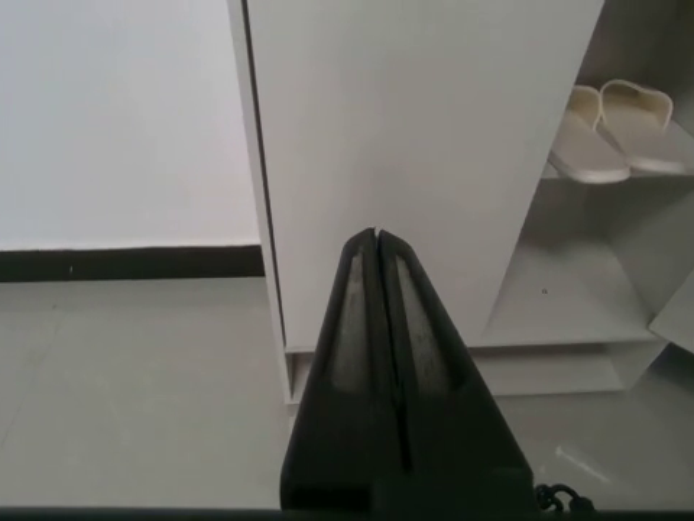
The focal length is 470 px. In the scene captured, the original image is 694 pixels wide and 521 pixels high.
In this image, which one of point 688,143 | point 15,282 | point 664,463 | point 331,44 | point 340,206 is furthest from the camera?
point 15,282

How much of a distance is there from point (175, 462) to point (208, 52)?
0.477 m

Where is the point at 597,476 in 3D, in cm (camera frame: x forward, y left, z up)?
(55.6, -29.7, -25.6)

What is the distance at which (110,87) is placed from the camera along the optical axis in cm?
54.8

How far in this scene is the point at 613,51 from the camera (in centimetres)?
54.1

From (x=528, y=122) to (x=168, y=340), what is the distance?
0.540 metres

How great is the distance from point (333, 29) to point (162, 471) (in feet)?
1.663

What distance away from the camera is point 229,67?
1.772 feet

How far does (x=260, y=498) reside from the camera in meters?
0.524

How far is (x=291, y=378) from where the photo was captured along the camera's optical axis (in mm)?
583

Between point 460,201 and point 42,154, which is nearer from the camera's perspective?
point 460,201

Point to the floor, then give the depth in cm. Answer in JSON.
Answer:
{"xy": [67, 391], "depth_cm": 60.2}

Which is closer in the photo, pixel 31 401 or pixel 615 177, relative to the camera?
pixel 615 177

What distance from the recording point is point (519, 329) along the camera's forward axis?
539 mm

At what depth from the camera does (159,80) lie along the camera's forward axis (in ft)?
1.793

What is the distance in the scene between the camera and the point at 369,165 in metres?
0.363

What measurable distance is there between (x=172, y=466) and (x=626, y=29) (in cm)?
71.3

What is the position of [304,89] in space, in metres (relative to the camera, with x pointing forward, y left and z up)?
(0.317, 0.029, 0.115)
